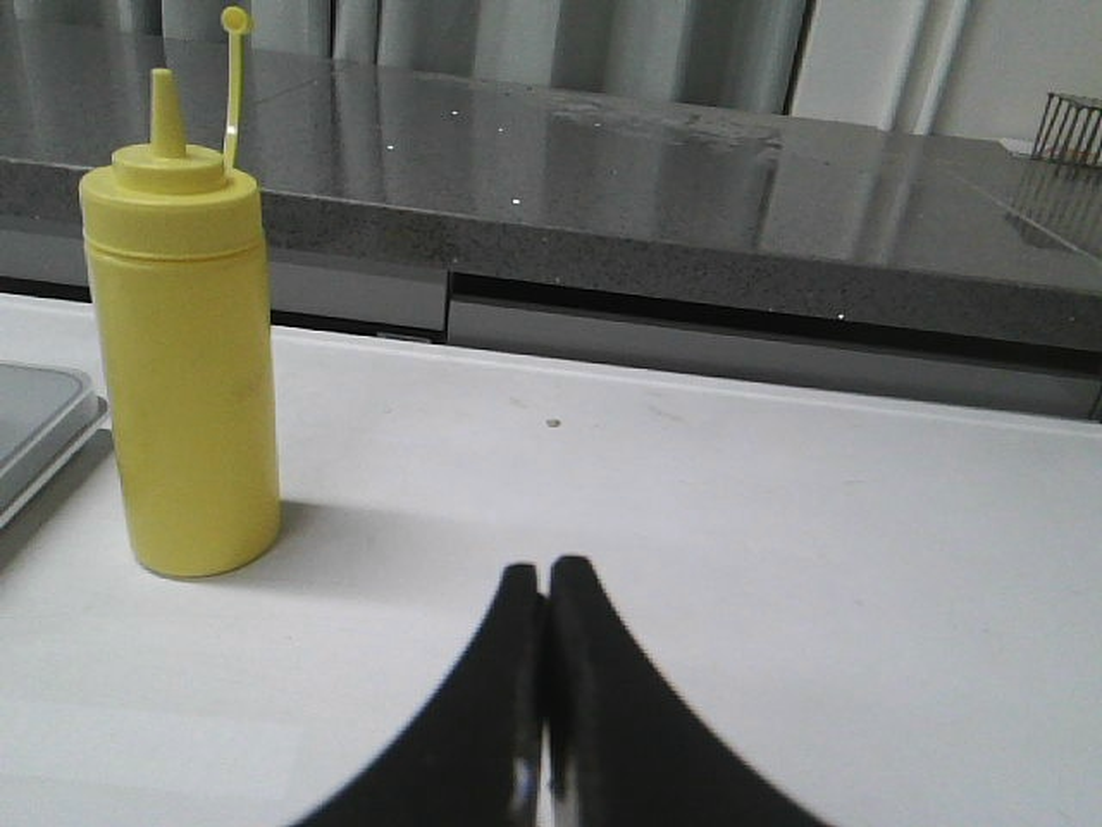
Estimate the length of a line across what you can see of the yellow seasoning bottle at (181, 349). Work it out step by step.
True size ≈ 19.7 cm
Opposite edges: (162, 69), (197, 576)
Size in the image = √((197 - 162)² + (576 - 69)²) = 508 px
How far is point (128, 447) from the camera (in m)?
0.331
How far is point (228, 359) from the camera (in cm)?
31.9
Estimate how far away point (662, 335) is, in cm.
59.0
